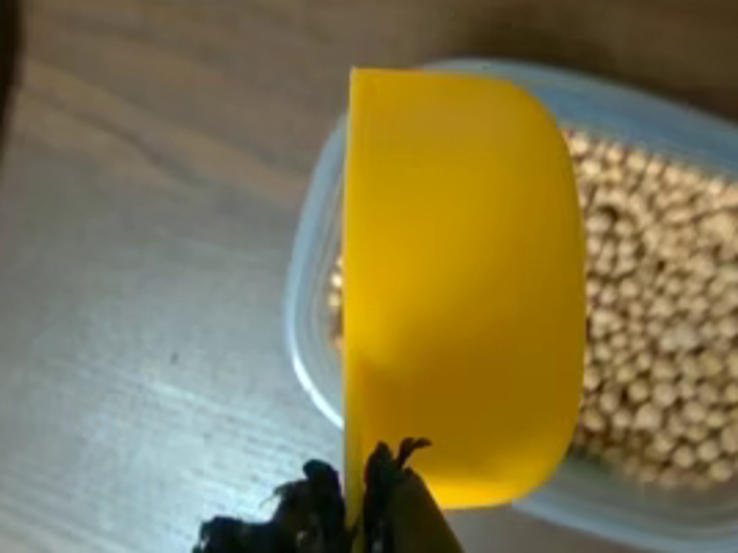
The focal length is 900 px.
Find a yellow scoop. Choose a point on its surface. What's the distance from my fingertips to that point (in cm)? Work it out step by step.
Where the fingertips would meet: at (325, 551), depth ~ 9.5 cm
Yellow scoop: at (461, 215), depth ~ 11.9 cm
Ahead = object depth - fingertip depth = 11.9 - 9.5 = 2.4 cm
Right of the fingertips ~ 1.8 cm
Down from the fingertips ~ -3.6 cm
Total distance = sqrt(ahead**2 + right**2 + down**2) = sqrt(2.4**2 + 1.8**2 + (-3.6)**2) = 4.7 cm
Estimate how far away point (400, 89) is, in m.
0.128
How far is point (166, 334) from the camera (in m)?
0.356
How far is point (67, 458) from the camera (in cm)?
37.4
